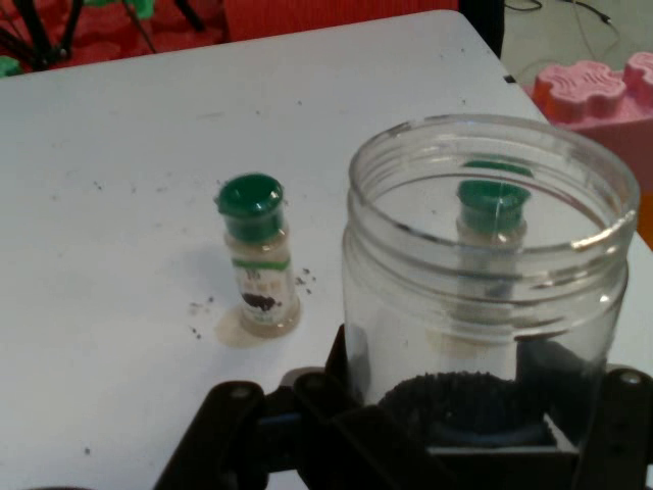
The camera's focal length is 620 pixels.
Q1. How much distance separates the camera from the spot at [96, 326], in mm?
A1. 419 mm

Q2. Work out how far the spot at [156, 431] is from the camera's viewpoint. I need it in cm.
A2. 35.3 cm

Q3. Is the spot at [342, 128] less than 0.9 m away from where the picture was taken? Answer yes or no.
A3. yes

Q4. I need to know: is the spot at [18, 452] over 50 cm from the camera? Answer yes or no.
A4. no

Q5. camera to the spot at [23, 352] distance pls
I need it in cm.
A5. 40.9 cm

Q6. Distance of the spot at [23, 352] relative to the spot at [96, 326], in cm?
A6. 4.7 cm

